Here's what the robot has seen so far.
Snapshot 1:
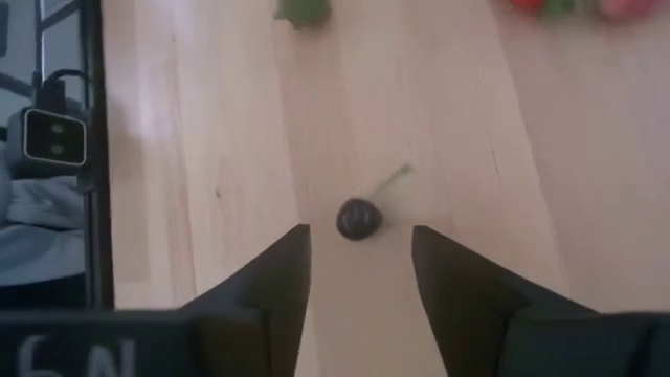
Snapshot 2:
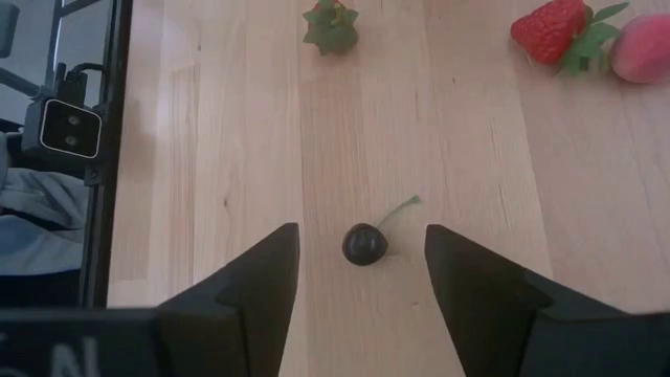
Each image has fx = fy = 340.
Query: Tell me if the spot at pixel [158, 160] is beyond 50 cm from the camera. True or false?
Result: false
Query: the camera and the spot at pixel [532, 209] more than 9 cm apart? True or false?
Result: true
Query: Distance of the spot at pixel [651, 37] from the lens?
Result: 16.2 cm
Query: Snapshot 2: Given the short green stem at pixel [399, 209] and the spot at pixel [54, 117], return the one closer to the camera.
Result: the short green stem at pixel [399, 209]
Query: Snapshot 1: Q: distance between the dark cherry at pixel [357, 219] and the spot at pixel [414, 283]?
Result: 4.8 cm
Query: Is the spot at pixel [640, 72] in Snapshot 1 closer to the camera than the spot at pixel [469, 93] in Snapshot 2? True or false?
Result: true
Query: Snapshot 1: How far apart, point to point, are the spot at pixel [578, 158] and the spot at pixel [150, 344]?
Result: 19.6 cm
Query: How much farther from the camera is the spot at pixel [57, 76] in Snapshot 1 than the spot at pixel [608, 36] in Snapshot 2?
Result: 13.5 cm
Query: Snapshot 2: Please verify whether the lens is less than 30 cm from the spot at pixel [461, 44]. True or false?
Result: true
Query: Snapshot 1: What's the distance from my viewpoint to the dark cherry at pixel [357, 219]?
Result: 19.0 cm
